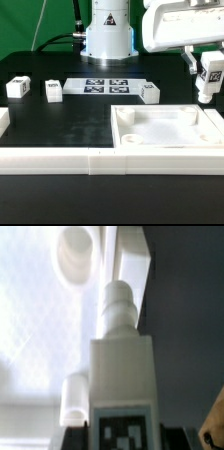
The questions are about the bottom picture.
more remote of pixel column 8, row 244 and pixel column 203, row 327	pixel column 203, row 327
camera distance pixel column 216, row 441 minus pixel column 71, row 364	166 cm
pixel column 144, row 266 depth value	13 cm
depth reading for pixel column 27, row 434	20 cm
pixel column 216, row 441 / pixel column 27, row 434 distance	209 cm
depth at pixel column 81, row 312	18 cm
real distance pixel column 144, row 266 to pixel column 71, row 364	11 cm
